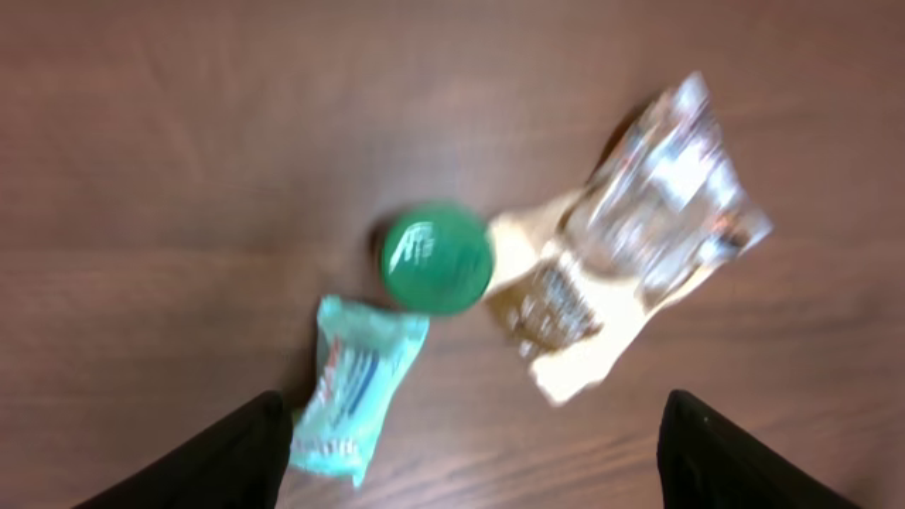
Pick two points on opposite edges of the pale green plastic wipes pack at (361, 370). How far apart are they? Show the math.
Real size: about 11.9 cm
Opposite edges: (338, 475), (375, 310)
Size in pixels = sqrt((375 - 338)^2 + (475 - 310)^2) = 169 px
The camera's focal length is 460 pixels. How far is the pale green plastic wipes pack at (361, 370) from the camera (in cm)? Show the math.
Depth = focal length * real size / size in pixels = 460 * 11.9 / 169 = 32.4 cm
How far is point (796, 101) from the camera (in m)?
0.402
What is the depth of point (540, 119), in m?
0.355
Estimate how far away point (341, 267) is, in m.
0.330
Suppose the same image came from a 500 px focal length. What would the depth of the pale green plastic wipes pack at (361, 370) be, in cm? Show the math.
Depth = focal length * real size / size in pixels = 500 * 11.9 / 169 = 35.2 cm
